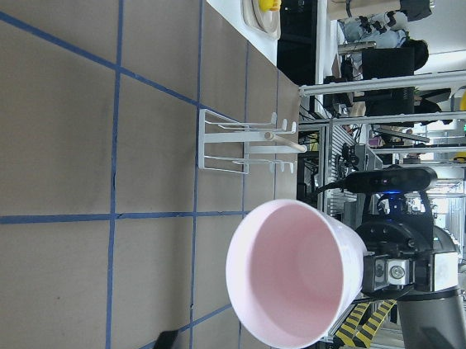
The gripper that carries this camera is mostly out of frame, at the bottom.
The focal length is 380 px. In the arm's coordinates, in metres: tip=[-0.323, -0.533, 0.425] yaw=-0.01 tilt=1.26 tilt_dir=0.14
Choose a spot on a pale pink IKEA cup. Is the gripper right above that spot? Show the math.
Pale pink IKEA cup: pixel (294, 263)
Spot straight below the gripper: left of the picture
Gap right in the picture ~ 0.189 m
Gap up in the picture ~ 0.003 m
Picture right, in the arm's axes = (cos(yaw), sin(yaw)) = (cos(-0.01), sin(-0.01)) = (1.000, -0.010)
Picture up, in the arm's axes = (-sin(yaw), cos(yaw)) = (0.010, 1.000)
Move = gap right * picture right + gap up * picture up = 0.189 * (1.000, -0.010) + 0.003 * (0.010, 1.000) = (0.189, 0.001) m
Goal = tip + move = (-0.323, -0.533) + (0.189, 0.001) = (-0.134, -0.532) m
Length of the move = sqrt(0.189**2 + 0.001**2) = 0.189 m
Lined up (within 0.02 m)? 0.189 >= 0.02, so no
